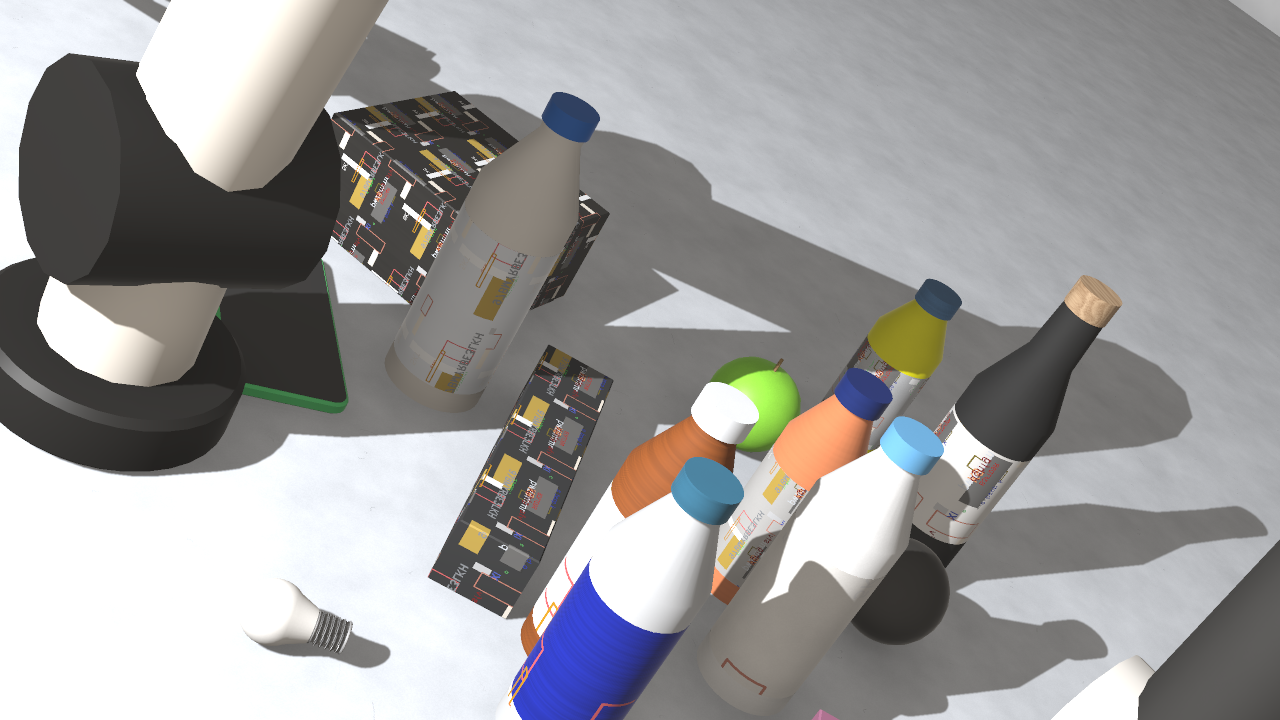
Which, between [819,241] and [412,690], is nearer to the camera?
[412,690]

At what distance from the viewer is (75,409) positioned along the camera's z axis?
2.518 ft

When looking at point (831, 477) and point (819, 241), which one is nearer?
point (831, 477)

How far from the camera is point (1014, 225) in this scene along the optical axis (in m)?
1.75

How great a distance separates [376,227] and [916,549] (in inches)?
15.68

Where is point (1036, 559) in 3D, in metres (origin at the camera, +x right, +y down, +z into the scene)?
(0.290, 0.146, 1.180)

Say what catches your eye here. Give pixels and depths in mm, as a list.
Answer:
- box (523, 484): 873 mm

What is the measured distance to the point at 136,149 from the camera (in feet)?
2.31

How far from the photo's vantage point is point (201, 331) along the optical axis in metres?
0.81

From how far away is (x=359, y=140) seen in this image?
3.384ft

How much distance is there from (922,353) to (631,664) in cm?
44.9

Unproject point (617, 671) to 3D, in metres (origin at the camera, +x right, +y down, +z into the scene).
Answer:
(-0.010, 0.143, 0.738)

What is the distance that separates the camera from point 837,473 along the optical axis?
0.84 m

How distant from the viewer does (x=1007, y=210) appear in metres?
1.78

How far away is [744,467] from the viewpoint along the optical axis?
108.5cm

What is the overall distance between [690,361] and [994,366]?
237 millimetres

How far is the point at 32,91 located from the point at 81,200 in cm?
34.8

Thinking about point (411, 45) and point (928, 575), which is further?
point (411, 45)
